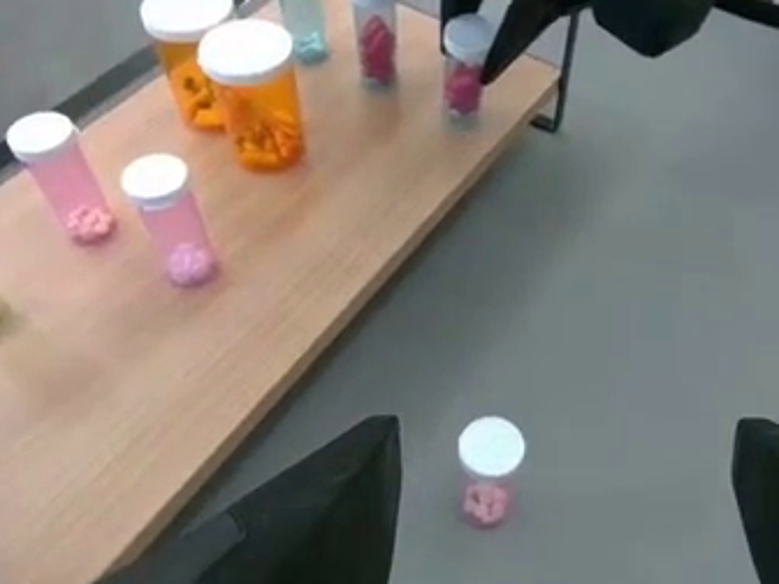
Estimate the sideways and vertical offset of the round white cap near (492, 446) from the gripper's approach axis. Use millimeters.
The gripper should go 15 mm left and 94 mm down.
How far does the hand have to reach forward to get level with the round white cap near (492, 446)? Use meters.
Looks like 0.167 m.
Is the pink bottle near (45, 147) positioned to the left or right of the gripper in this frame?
left
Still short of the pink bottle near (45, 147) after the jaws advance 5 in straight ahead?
yes
